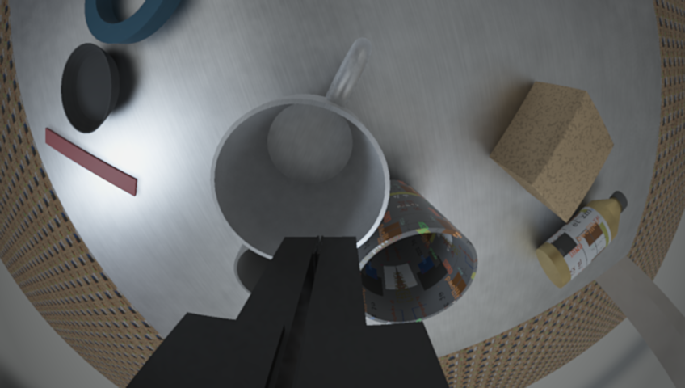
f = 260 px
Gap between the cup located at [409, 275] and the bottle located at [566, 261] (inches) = 6.8 inches
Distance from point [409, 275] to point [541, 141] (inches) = 6.2 inches
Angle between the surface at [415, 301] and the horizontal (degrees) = 83°
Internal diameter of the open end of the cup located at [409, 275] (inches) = 3.2 inches
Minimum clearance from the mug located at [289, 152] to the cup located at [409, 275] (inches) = 0.3 inches
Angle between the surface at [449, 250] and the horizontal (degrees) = 83°
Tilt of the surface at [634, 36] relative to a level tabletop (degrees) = 0°
